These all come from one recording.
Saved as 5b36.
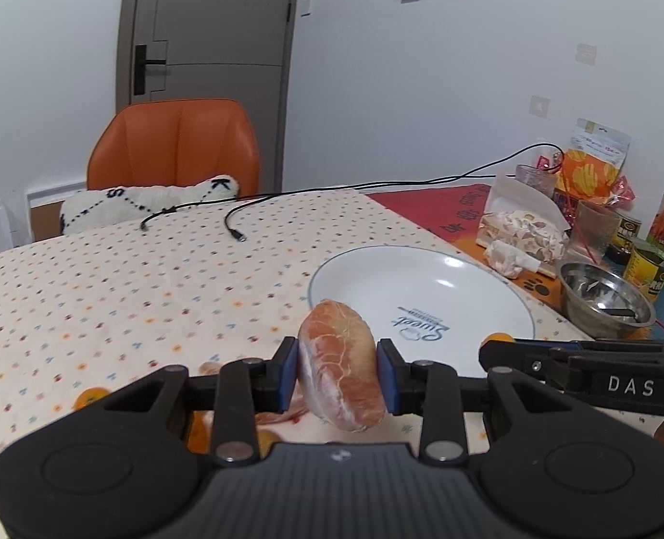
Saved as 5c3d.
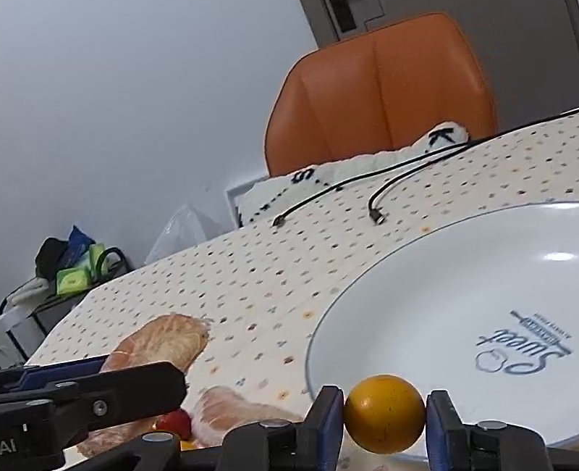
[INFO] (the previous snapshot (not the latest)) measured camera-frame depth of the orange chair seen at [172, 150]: 864 millimetres.
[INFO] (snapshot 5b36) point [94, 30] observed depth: 1037 millimetres.
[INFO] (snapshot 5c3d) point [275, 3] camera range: 1707 millimetres.
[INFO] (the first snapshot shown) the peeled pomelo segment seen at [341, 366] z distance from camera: 134 millimetres.
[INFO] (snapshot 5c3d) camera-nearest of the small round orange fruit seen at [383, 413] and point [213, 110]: The small round orange fruit seen at [383, 413].
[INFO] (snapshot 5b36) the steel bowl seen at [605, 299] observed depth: 364 millimetres.
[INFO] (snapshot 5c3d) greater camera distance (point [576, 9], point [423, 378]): Point [576, 9].
